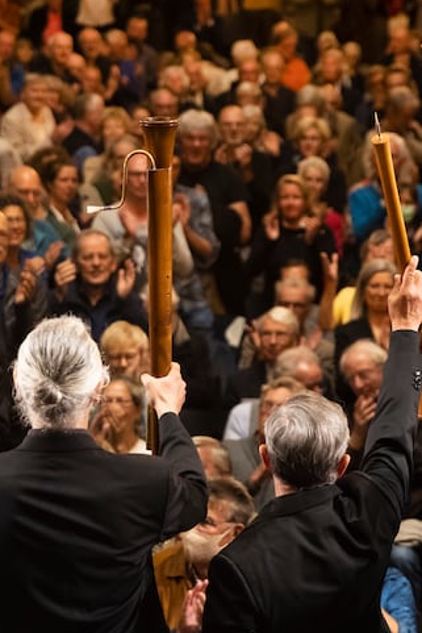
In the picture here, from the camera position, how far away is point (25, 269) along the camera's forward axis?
12.2 meters

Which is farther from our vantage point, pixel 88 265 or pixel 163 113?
pixel 163 113

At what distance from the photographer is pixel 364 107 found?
68.8 ft

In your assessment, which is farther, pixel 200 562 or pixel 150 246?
pixel 200 562

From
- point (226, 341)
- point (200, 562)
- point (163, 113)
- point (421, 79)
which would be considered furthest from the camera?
point (421, 79)

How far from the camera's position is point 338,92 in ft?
67.6

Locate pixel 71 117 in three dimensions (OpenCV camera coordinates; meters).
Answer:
(-0.93, -1.32, 17.75)

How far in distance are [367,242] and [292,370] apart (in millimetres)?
2537

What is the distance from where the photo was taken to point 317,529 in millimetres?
5446

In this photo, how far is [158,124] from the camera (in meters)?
5.52

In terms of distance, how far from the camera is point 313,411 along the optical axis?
5490 millimetres

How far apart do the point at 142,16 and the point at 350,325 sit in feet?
43.0

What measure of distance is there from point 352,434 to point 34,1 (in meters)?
15.6

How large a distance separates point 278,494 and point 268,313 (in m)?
6.36

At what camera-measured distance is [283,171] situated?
16.5 m

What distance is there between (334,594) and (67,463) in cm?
61

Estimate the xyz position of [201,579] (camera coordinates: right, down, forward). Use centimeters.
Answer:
(-3, 77, 785)

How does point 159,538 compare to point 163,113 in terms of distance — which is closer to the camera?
point 159,538

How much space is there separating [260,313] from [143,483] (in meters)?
8.62

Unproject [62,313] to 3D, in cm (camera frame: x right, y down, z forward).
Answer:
(-66, -1, 1191)

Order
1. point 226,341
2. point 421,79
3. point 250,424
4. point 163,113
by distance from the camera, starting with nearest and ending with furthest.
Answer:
1. point 250,424
2. point 226,341
3. point 163,113
4. point 421,79

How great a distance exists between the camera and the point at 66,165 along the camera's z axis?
48.1ft

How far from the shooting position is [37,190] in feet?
45.1
